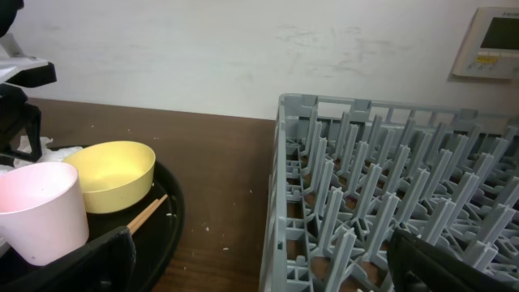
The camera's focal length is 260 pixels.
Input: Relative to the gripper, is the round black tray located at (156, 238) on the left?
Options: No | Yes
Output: Yes
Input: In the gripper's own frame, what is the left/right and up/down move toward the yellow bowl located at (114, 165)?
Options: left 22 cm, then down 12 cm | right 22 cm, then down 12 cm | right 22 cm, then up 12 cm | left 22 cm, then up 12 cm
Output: left 22 cm, then down 12 cm
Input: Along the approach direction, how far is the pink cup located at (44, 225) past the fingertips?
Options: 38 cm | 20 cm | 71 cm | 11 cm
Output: 11 cm
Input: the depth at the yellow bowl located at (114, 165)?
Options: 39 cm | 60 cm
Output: 39 cm
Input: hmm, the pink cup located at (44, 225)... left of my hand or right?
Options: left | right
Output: left
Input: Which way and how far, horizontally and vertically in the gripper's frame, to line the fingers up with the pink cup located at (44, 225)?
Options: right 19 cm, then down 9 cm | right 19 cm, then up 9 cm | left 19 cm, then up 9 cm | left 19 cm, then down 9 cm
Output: left 19 cm, then down 9 cm
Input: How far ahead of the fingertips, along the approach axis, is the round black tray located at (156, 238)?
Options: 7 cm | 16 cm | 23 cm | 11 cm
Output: 16 cm
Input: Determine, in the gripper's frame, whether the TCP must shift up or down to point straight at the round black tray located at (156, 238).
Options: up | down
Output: down
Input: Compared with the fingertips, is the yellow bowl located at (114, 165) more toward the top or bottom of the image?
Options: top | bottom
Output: top
